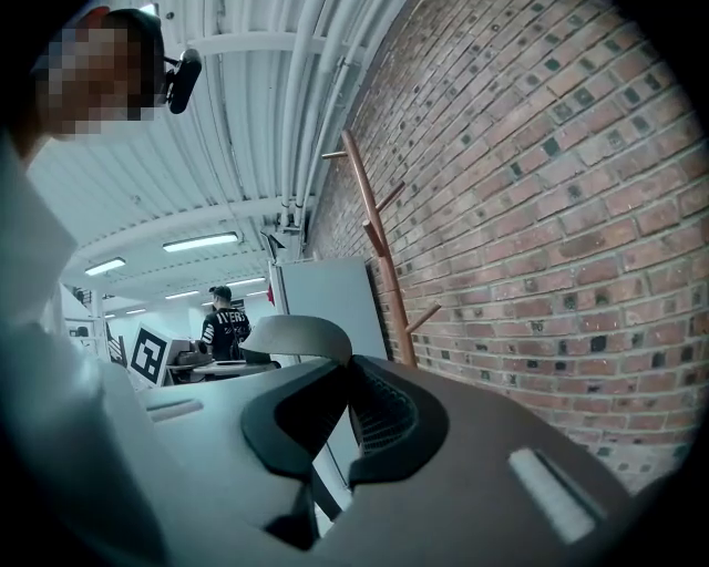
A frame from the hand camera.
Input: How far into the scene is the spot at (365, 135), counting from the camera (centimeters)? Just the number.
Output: 82.5
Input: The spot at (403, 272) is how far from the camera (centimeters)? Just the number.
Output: 79.2
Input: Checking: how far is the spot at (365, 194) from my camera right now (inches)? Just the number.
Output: 14.8
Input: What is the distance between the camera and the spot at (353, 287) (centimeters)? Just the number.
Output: 94.7
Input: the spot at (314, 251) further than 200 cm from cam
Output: yes
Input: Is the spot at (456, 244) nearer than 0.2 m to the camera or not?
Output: no
